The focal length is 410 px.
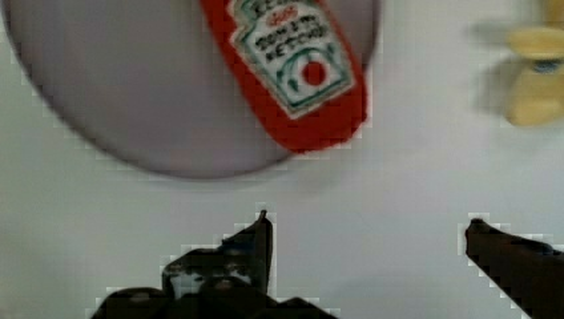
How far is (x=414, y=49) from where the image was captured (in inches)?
12.05

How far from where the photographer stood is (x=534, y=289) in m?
0.13

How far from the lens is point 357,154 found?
290 millimetres

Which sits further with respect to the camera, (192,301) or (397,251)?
(397,251)

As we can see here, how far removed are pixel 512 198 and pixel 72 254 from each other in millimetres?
302

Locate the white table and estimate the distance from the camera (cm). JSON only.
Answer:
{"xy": [399, 173], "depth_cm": 28.8}

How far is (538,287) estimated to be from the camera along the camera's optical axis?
128mm

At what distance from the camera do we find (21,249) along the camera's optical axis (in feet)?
0.91

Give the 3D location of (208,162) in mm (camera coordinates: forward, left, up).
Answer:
(286, 55, -5)

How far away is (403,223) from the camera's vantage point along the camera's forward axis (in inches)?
11.06

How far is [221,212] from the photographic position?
11.13 inches

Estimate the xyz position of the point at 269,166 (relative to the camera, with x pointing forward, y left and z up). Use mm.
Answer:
(287, 13, -8)

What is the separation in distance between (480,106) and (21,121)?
328 mm

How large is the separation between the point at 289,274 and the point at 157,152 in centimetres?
12.3

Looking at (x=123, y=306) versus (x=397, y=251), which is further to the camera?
(x=397, y=251)

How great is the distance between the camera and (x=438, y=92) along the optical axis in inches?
11.79

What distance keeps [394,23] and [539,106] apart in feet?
0.38
